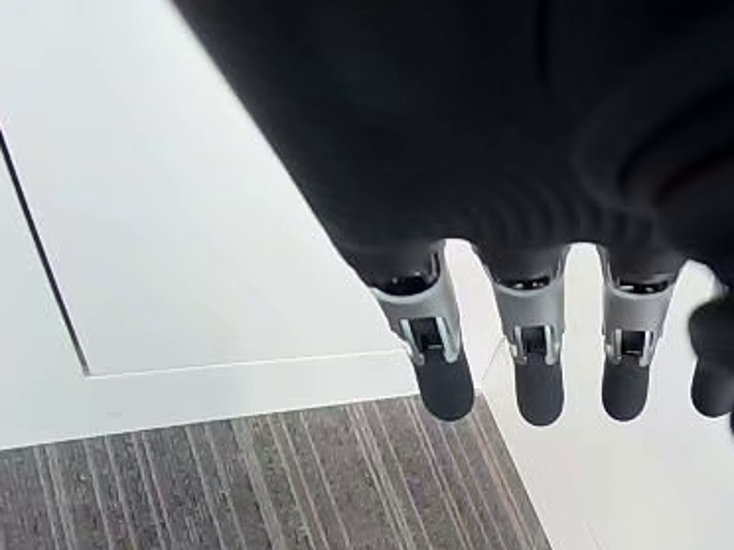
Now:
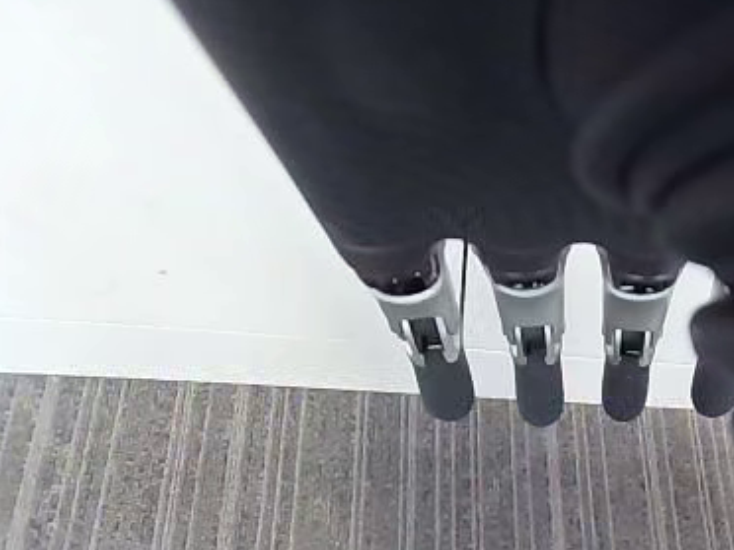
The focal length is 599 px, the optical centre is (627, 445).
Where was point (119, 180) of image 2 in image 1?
out of view
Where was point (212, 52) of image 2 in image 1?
on the gripper
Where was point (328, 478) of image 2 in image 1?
out of view
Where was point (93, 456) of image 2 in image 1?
out of view
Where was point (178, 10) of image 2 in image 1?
on the gripper
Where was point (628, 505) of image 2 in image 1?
[364, 511]
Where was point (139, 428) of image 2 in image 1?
out of view
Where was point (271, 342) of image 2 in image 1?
out of view
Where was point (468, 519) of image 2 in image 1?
out of view
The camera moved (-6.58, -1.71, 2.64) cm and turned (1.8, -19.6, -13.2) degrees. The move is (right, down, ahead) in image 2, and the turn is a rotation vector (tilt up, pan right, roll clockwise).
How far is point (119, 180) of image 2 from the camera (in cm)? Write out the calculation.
Match in image 1: out of view, so can't triangulate
Estimated depth ~ 41.3 cm
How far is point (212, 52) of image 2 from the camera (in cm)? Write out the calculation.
Match in image 1: it moves with the camera, so can't triangulate
Estimated depth ~ 6.1 cm
